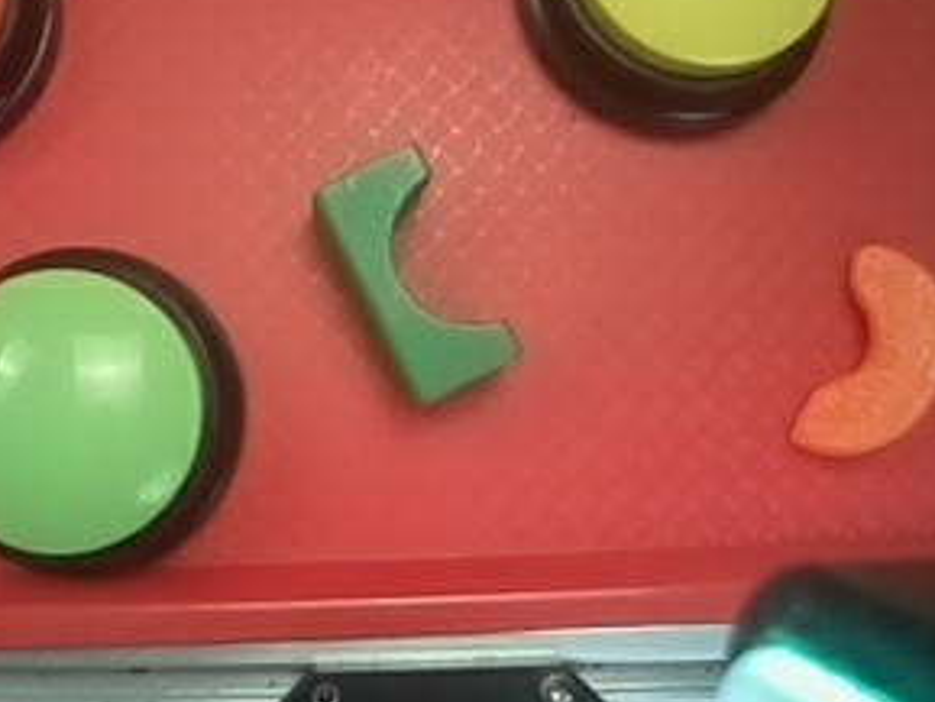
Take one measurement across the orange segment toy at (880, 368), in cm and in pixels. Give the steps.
Real size: about 5.7 cm
Edge pixels: (849, 457), (917, 264)
Size in the image = sqrt((917 - 849)^2 + (457 - 264)^2) = 205 px
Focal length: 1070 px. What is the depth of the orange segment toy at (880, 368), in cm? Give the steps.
Distance from the camera = focal length * real size / size in the image = 1070 * 5.7 / 205 = 29.8 cm
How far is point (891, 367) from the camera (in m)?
0.289
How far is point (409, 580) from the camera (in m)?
0.284
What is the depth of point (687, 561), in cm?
28.7
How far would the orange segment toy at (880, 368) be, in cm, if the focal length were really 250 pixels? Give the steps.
Distance from the camera = focal length * real size / size in the image = 250 * 5.7 / 205 = 7.0 cm
